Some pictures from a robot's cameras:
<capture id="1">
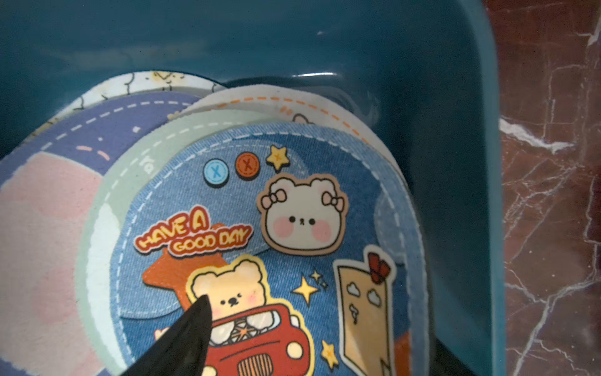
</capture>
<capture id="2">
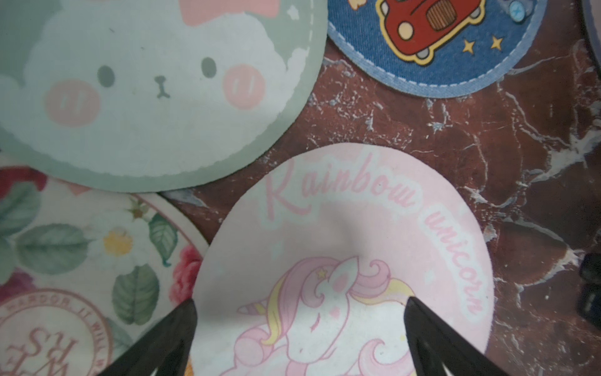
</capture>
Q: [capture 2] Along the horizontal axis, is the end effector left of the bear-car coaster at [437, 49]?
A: yes
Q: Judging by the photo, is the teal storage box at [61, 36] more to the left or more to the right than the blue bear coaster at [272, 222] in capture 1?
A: left
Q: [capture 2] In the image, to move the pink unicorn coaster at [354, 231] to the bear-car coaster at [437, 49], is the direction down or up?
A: up
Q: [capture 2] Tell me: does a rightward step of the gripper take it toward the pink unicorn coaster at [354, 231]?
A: yes
